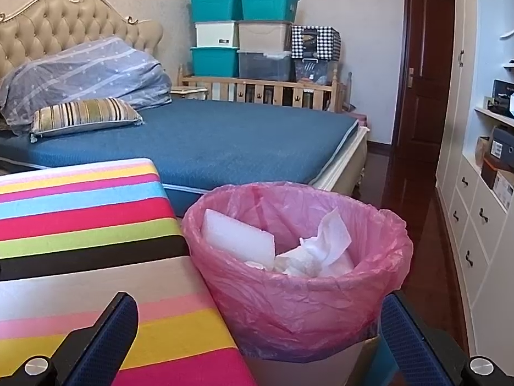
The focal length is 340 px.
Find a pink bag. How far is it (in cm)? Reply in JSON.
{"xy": [279, 316], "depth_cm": 25.9}
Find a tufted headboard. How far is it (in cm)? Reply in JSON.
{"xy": [65, 16], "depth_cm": 190.1}
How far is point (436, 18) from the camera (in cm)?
292.1
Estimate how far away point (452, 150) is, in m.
2.07
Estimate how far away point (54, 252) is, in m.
0.32
